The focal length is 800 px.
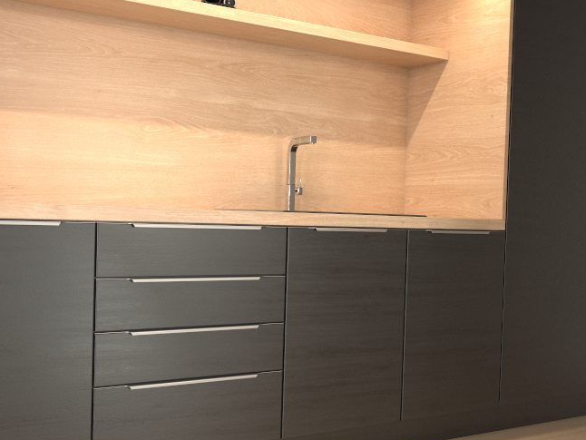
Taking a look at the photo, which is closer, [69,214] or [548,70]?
[69,214]

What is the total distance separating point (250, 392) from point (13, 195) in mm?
1026

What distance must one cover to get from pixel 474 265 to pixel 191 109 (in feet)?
4.00

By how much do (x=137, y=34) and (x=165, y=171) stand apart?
0.49 m

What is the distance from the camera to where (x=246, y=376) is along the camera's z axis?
8.19 feet

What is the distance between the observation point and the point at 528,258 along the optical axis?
3.18 meters

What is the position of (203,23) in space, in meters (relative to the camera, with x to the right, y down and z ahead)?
(-0.32, -0.70, 2.90)

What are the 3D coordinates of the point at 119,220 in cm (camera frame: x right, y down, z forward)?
(-49, 0, 229)

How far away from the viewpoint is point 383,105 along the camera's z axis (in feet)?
11.6

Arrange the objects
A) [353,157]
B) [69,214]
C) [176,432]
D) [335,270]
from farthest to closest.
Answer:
[353,157]
[335,270]
[176,432]
[69,214]

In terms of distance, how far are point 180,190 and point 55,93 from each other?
1.82ft

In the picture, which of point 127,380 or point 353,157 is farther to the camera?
point 353,157

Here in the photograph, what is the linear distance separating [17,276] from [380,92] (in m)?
1.90

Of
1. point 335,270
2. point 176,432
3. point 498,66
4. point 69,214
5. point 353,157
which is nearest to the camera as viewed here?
point 69,214

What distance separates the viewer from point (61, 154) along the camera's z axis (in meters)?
2.79

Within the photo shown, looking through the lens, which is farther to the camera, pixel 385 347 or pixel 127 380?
pixel 385 347

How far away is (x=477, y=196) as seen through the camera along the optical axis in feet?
10.5

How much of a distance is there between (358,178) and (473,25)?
0.78 meters

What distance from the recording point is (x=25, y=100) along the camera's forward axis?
2.73m

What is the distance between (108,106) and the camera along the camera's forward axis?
9.44 feet

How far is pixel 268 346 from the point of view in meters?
2.55

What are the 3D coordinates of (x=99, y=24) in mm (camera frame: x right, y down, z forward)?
(-673, -678, 2854)

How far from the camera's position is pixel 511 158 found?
10.2 ft
